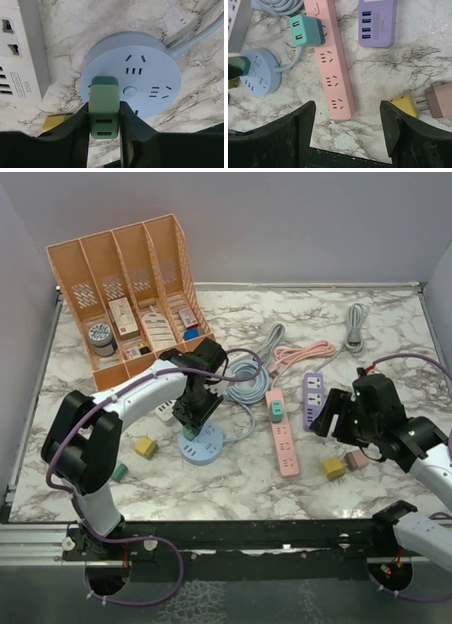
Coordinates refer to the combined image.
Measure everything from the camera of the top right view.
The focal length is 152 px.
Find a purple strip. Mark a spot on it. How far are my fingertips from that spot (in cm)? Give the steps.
Where the fingertips would meet: pixel (348, 103), depth ≈ 14.9 cm
Purple strip: pixel (377, 21), depth ≈ 20.9 cm
Forward = object depth − fingertip depth = 20.9 − 14.9 = 6.0 cm
Right of the fingertips ≈ 3.7 cm
Down from the fingertips ≈ -10.7 cm
Distance = √(forward² + right² + down²) = √(6.0² + 3.7² + (-10.7)²) = 12.8 cm
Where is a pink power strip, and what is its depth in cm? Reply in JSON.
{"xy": [331, 63], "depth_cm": 25.5}
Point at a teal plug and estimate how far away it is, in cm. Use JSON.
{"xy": [306, 30], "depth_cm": 21.0}
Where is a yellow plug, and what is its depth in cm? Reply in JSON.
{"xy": [405, 105], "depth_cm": 22.6}
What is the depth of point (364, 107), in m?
0.283
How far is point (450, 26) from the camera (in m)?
0.203
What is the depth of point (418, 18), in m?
0.215
